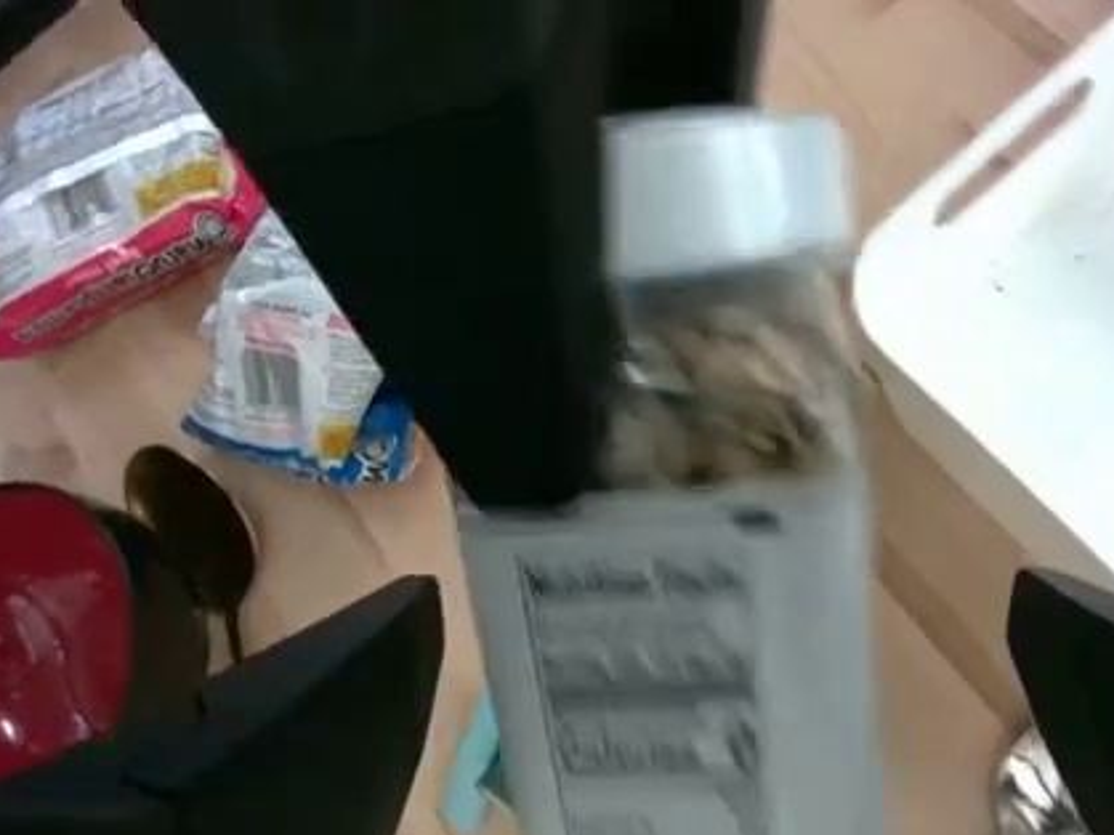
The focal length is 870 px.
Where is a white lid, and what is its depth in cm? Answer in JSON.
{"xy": [727, 176], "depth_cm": 7.5}
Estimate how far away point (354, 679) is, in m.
0.082
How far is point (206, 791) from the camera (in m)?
0.061
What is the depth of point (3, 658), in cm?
29.9
